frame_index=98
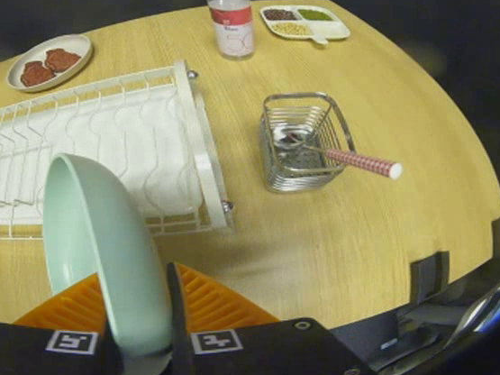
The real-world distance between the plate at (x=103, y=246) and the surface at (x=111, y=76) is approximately 42 centimetres.
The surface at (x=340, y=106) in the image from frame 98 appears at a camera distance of 39 centimetres.
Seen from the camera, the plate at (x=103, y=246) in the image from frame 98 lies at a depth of 9 centimetres.
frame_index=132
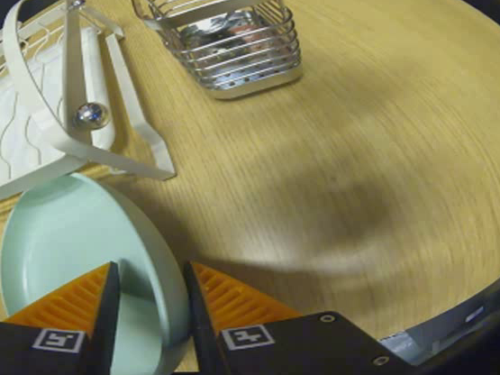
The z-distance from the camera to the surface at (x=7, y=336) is 5 centimetres.
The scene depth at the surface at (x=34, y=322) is 7 centimetres.
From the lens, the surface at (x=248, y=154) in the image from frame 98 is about 36 centimetres away.
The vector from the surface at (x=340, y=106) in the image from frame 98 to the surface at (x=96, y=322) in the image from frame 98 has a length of 41 centimetres.
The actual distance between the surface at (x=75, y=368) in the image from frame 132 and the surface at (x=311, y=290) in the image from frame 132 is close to 14 centimetres.
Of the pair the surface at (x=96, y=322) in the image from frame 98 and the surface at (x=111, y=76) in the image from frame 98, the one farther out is the surface at (x=111, y=76) in the image from frame 98.
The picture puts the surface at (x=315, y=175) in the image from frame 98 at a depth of 29 centimetres.
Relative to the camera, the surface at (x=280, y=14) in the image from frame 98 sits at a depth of 49 centimetres.
